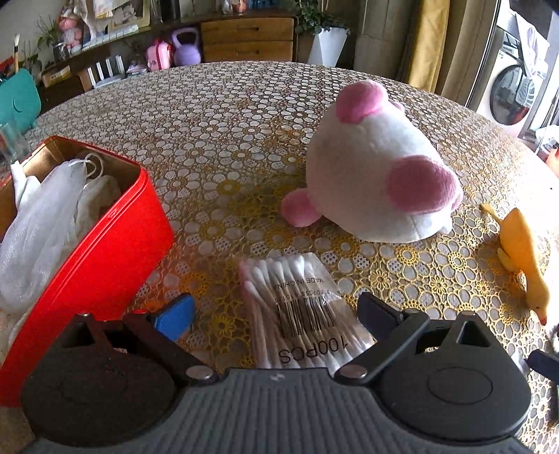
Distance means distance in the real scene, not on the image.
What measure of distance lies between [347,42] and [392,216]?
1690 mm

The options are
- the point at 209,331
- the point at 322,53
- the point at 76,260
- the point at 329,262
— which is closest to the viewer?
the point at 76,260

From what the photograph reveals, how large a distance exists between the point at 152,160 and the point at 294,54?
1370mm

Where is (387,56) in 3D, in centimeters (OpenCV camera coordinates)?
(63.0, -100.0, 114.0)

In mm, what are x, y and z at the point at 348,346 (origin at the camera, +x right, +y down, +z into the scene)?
(37, 59, 121)

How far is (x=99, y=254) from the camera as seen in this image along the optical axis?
0.115 meters

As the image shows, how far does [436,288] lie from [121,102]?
0.488 m

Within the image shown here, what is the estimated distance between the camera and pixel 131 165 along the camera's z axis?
0.463ft

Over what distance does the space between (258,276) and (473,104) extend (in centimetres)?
169.1

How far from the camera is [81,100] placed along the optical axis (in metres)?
0.380

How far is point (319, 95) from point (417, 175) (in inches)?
10.72

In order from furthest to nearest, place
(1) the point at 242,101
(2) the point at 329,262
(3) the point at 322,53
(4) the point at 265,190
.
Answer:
1. (3) the point at 322,53
2. (1) the point at 242,101
3. (4) the point at 265,190
4. (2) the point at 329,262

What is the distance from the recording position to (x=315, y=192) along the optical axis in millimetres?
168

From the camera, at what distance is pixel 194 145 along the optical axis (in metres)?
0.252

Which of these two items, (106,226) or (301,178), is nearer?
(106,226)

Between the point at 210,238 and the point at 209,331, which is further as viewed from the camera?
the point at 210,238

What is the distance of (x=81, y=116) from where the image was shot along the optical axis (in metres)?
0.329

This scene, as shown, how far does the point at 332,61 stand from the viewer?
1.299 m

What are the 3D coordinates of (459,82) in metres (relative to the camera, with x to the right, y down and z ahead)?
(1.005, -0.821, 0.990)

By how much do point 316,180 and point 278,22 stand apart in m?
1.396

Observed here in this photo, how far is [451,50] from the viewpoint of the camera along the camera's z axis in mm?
875

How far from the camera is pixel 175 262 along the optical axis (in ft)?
0.562

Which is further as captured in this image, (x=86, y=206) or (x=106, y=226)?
(x=86, y=206)
